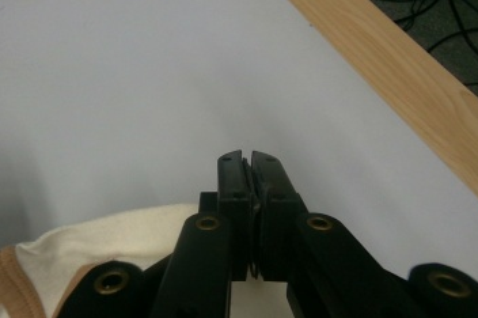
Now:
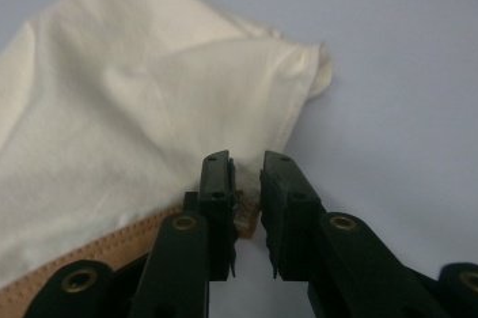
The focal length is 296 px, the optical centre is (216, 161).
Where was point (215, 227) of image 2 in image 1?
on the gripper
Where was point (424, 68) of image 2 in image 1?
out of view
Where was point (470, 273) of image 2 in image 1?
on the gripper
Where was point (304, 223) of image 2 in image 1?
on the gripper
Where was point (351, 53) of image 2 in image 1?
out of view
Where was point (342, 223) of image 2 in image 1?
on the gripper
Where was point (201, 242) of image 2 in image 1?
on the gripper
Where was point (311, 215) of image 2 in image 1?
on the gripper
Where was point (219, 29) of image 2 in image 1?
out of view
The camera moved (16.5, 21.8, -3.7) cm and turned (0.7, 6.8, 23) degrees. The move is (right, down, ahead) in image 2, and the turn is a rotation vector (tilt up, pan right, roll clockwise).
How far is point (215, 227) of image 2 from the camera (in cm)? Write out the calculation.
Same point in image 1: it moves with the camera, so can't triangulate
Depth by eye ≈ 7.6 cm
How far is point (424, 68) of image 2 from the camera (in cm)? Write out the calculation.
Same point in image 1: out of view, so can't triangulate
Depth by eye ≈ 16.1 cm
